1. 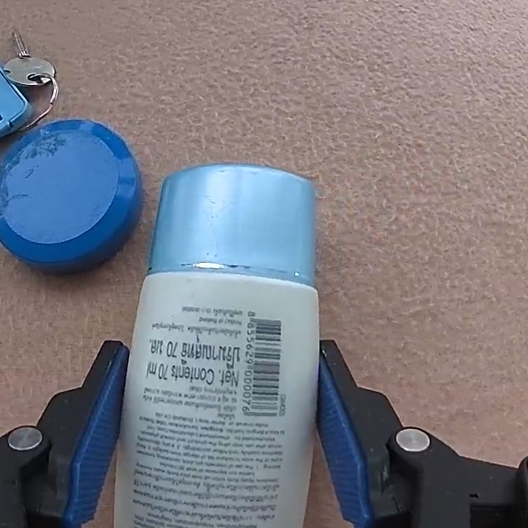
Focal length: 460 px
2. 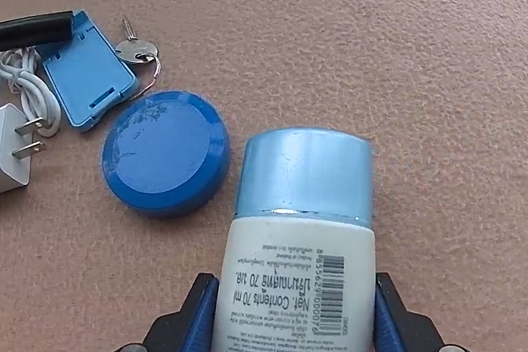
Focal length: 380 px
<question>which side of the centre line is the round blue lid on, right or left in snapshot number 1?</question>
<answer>Left</answer>
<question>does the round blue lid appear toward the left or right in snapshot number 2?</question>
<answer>Left</answer>
